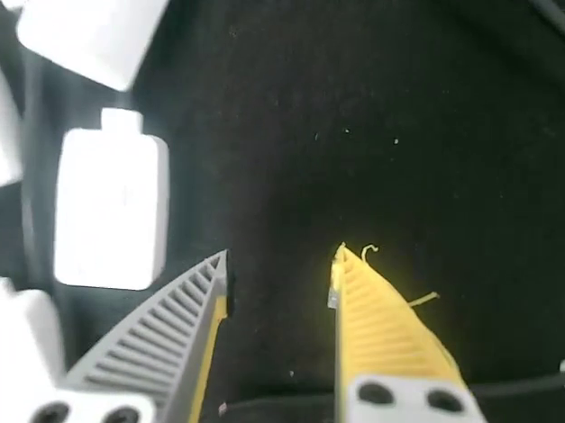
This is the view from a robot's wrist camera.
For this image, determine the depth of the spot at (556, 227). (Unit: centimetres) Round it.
~15 centimetres

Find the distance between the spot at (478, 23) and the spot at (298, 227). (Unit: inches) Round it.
~4 inches

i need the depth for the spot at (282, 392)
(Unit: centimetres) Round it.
~16 centimetres

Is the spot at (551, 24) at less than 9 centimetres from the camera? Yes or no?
no

